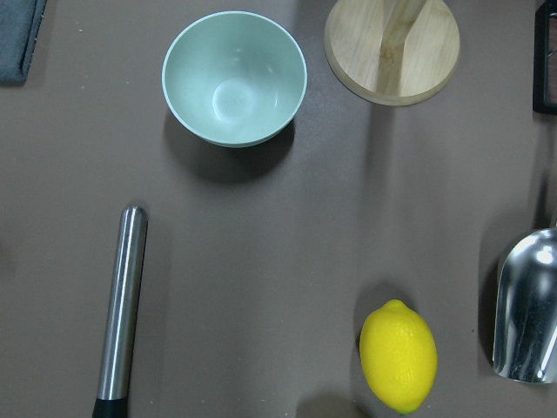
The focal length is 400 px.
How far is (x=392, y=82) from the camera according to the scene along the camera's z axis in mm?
428

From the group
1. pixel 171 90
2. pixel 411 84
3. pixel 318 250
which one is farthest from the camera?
pixel 411 84

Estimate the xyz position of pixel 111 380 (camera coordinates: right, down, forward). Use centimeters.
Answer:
(-14.6, 15.0, 34.9)

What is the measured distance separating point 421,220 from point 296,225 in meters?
0.128

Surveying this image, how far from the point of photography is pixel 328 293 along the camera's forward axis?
1.292 feet

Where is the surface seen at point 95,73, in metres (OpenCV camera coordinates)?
(-0.196, -0.143, 0.429)

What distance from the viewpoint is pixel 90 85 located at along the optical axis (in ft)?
1.397

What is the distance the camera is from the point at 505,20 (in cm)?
45.9

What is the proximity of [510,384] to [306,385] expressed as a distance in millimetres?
195

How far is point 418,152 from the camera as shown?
1.393 ft

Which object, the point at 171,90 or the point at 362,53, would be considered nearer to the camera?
the point at 171,90

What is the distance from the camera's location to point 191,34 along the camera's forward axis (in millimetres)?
384

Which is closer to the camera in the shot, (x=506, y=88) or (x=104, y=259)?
(x=104, y=259)

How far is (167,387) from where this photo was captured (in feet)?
1.215

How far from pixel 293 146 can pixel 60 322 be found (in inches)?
11.17

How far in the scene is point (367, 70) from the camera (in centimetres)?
42.9

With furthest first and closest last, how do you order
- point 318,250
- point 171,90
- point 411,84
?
point 411,84 > point 318,250 > point 171,90

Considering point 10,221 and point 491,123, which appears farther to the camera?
point 491,123

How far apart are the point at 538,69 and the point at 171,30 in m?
0.409

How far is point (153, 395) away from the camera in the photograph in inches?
14.50

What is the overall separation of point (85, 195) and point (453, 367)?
15.65 inches

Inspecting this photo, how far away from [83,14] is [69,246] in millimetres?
256

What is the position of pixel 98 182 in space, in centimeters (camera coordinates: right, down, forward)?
(-18.2, -2.6, 40.6)
